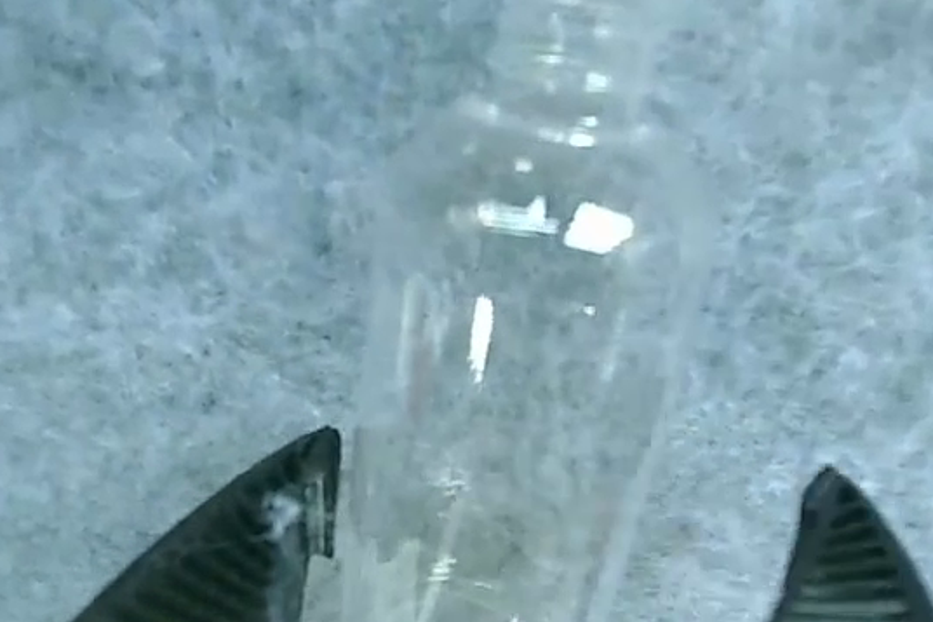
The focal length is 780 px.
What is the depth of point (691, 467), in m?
0.133
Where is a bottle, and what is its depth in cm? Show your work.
Pixel: (542, 250)
Opposite edges: (370, 326), (677, 366)
Span in pixels = sqrt((677 - 370)**2 + (366 - 326)**2) = 310 px
Real span ~ 4.9 cm
Depth = focal length * real span / span in pixels = 780 * 4.9 / 310 = 12.3 cm
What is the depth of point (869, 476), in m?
0.131
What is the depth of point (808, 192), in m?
0.112
